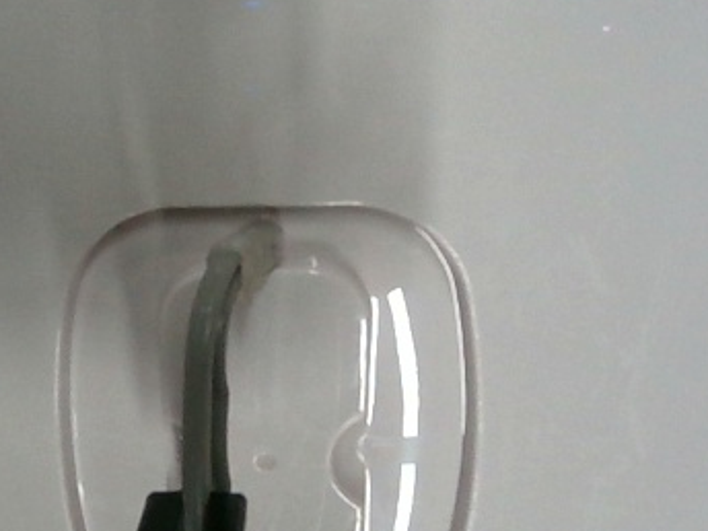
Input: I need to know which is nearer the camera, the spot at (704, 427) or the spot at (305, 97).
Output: the spot at (305, 97)
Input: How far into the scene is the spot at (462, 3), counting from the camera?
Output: 21.6 cm
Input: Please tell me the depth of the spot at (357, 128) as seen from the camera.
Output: 22.6 cm
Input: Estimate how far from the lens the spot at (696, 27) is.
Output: 22.0 cm
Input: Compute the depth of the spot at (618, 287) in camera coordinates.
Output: 24.2 cm
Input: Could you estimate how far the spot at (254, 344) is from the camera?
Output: 23.6 cm
